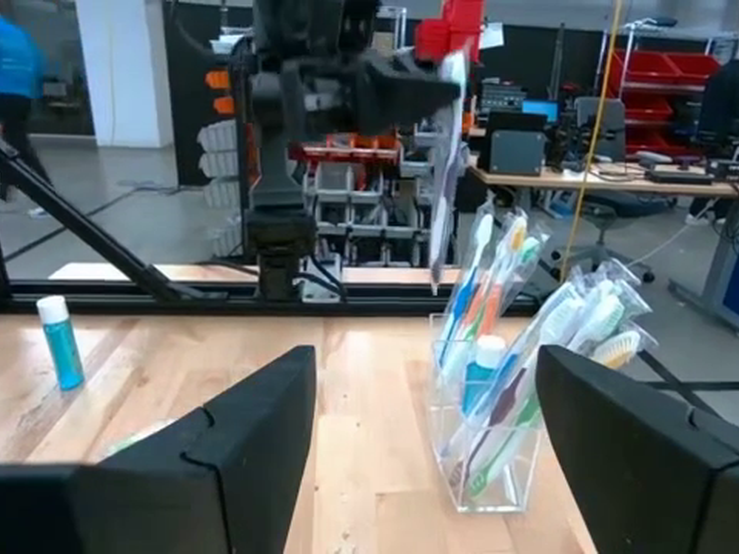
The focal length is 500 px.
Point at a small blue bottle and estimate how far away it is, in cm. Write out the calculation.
Pixel: (53, 307)
Edge pixels: (49, 297), (75, 386)
Apparent size = sqrt((75 - 49)**2 + (386 - 297)**2) = 93 px
True size ~ 9.4 cm
Depth = focal length * true size / apparent size = 500 * 9.4 / 93 = 50.5 cm
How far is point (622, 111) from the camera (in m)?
2.92
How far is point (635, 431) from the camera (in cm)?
7.2
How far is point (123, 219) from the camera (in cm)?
353.5
